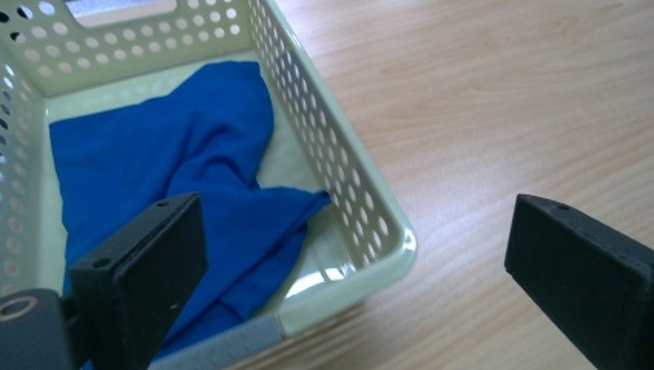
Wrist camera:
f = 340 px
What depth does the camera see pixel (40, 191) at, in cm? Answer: 24.0 cm
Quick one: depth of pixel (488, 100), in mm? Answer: 304 mm
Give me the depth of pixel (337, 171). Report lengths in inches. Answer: 8.0 in
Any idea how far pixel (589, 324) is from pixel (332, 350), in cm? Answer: 15.1 cm
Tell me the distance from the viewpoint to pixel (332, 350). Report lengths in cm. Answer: 19.3 cm
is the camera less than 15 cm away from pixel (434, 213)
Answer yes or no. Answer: no
